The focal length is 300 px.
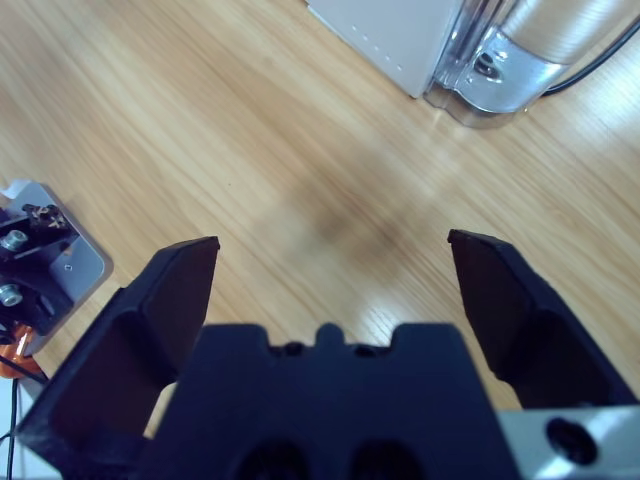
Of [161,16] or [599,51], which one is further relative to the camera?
[161,16]

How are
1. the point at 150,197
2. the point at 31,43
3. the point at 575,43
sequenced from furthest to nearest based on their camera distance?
the point at 31,43 → the point at 150,197 → the point at 575,43

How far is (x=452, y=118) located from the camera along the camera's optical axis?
23.7 cm

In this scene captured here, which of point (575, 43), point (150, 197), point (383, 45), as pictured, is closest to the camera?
point (575, 43)

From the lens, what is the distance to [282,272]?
237 mm

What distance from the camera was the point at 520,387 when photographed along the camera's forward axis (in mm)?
86

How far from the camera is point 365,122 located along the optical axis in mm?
242

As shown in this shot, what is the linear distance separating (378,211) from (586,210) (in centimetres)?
15.9

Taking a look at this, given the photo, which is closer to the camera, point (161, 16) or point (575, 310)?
point (575, 310)

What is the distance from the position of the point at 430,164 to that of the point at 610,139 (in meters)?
0.144

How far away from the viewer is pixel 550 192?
0.228 meters

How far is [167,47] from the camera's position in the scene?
25.8cm

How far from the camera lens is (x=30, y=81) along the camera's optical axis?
0.871ft

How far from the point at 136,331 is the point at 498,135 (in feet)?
0.879

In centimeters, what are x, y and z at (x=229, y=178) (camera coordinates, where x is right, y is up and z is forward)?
(-8.2, 6.3, 24.6)

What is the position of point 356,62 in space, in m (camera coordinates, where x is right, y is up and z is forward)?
(0.023, 0.160, 0.246)

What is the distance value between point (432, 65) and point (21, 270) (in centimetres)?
33.5

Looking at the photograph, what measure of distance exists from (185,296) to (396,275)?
0.543 ft

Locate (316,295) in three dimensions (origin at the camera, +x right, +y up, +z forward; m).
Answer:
(-0.009, -0.032, 0.234)

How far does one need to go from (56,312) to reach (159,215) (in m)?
0.113

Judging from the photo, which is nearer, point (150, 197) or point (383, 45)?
point (383, 45)

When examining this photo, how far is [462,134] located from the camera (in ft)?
0.775

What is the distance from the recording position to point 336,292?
9.16 inches
